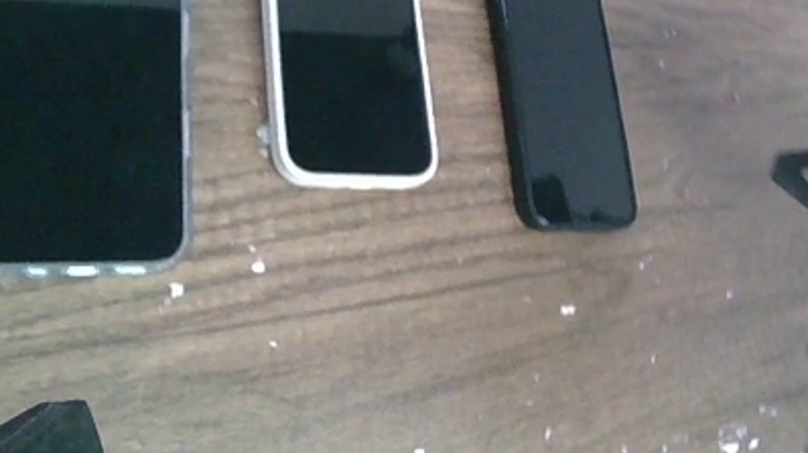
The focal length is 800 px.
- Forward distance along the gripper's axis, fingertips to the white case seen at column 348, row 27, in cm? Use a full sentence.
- The gripper's remaining advance to be level with the white case seen at column 348, row 27 is 27.6 cm.
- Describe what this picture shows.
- Three devices with dark screens lie in a row on a brown wood-grain surface scattered with small white bits, with dark gripper tips at the lower left and right edges.
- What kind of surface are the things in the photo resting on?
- They are resting on a brown surface with a wood grain.
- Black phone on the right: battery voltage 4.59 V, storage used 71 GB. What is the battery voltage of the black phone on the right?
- The battery voltage of the black phone on the right is 4.59 V.
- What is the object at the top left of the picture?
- A phone or tablet with a dark screen
